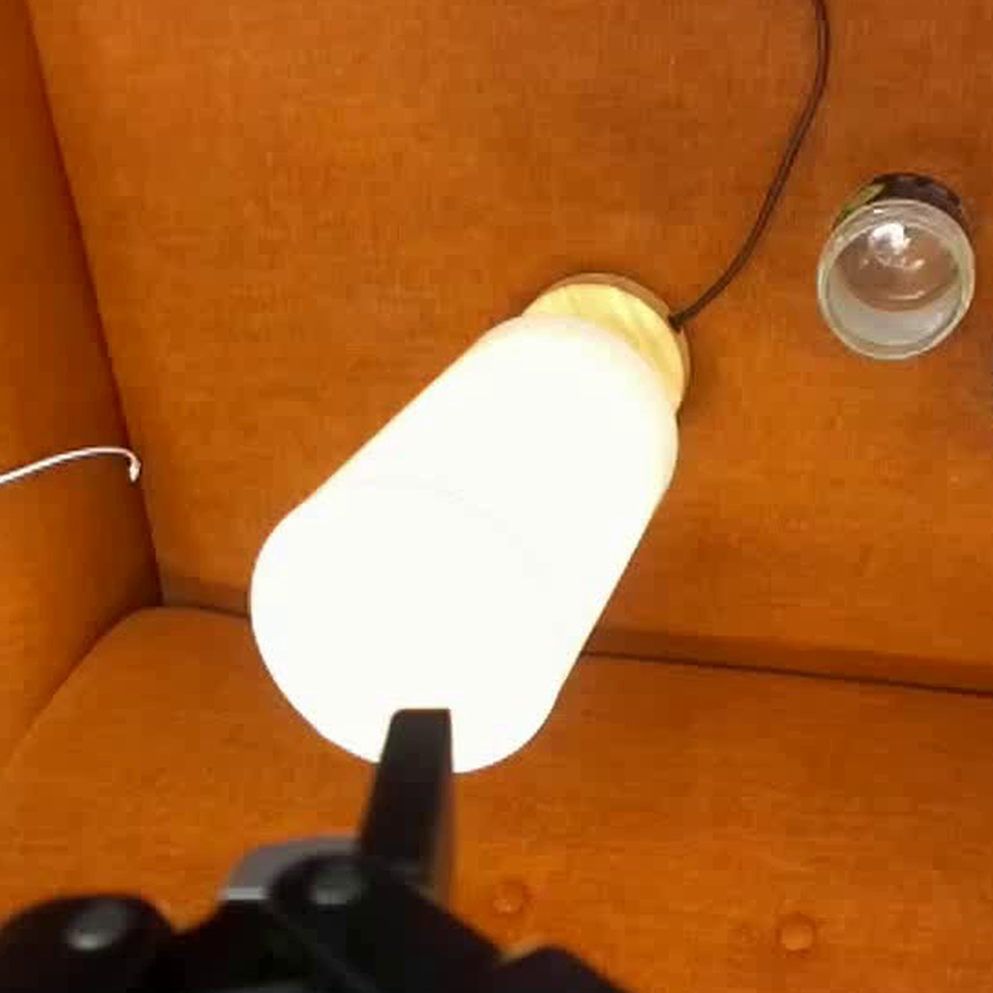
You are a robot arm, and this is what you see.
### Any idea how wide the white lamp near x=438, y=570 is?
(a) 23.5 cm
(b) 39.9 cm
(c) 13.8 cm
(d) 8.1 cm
(c)

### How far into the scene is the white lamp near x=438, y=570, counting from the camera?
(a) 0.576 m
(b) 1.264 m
(a)

